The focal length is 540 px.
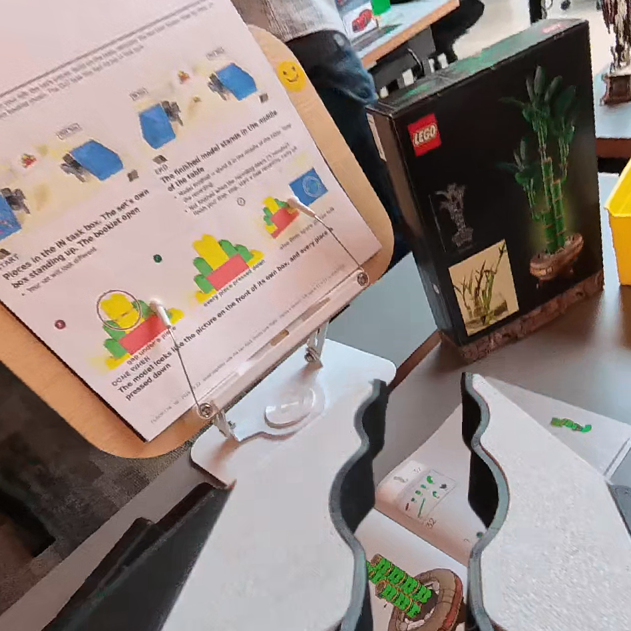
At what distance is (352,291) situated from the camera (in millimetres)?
523

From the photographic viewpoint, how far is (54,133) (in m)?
0.46

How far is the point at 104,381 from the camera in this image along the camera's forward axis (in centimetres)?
44.8

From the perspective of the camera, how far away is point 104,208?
0.47 metres

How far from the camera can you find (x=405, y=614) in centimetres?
37.0

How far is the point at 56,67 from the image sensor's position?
18.35 inches

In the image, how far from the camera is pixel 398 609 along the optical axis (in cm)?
37.6
